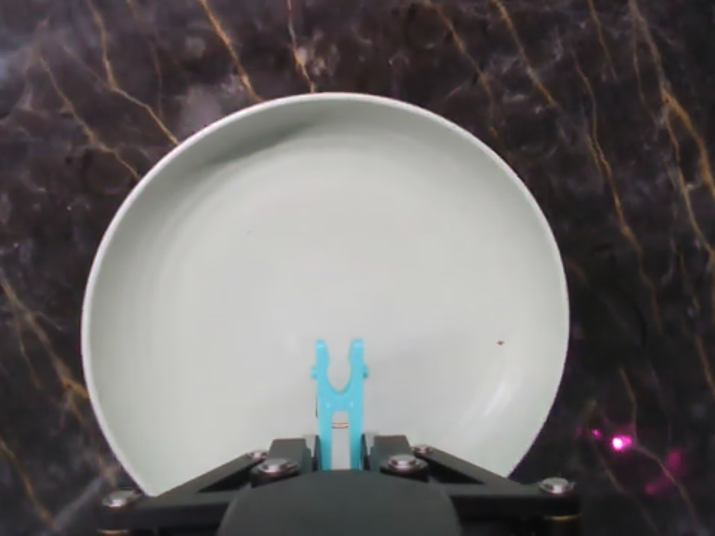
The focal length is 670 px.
Query: Under 100 mm from the camera, the surface at x=43, y=426? (Y/N)
Result: N
Query: the depth at the surface at x=531, y=332?
Result: 302 mm
Query: Please report the distance between the lens and the surface at x=346, y=311.
Result: 300 mm
Query: What distance is the surface at x=329, y=252 from the camera at?
Result: 293 mm
Query: Less than 700 mm between the lens and the surface at x=426, y=442? (Y/N)
Result: Y
Query: How far is the surface at x=395, y=329 from me, looking through this camera?
Result: 305 mm
Query: Estimate, in the real 3D scene, the distance from the surface at x=426, y=442 to the surface at x=395, y=329.
Result: 57 mm
Query: Estimate the camera's range to the surface at x=483, y=186.
Result: 281 mm
